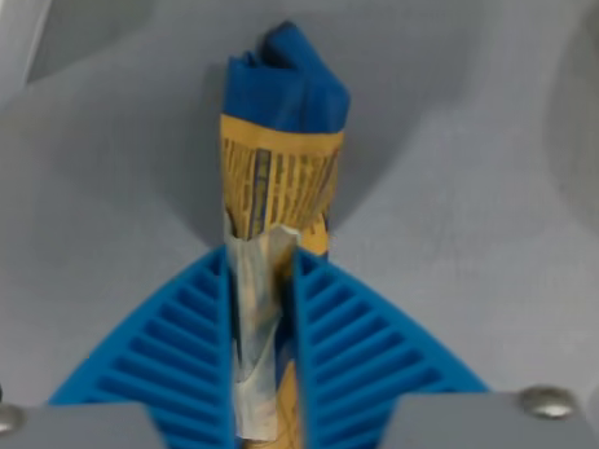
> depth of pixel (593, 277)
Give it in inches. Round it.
9 inches
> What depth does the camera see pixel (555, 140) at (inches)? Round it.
8 inches
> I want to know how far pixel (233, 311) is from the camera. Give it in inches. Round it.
7 inches
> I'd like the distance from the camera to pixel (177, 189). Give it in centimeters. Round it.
20 centimeters
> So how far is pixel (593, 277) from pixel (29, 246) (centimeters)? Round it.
15 centimeters
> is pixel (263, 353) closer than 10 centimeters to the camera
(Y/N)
N
